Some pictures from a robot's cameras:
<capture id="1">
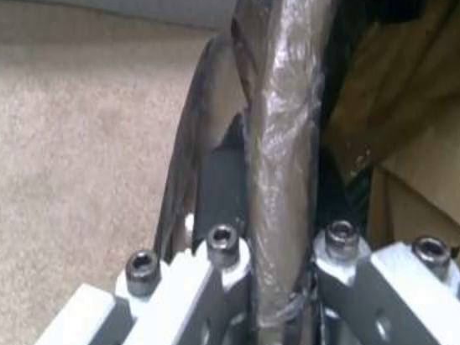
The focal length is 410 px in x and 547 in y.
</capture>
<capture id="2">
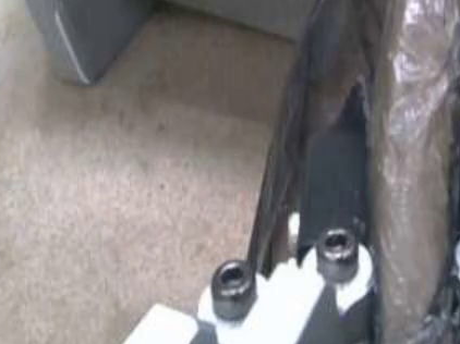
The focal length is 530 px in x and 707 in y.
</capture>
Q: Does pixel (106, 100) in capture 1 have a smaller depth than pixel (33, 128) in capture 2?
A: yes
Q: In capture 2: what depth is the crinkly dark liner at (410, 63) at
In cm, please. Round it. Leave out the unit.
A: 10
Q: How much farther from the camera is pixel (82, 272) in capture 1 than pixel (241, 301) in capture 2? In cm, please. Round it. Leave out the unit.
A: 35
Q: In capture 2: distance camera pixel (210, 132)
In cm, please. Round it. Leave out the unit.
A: 61
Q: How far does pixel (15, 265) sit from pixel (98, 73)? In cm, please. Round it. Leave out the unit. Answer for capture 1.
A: 24
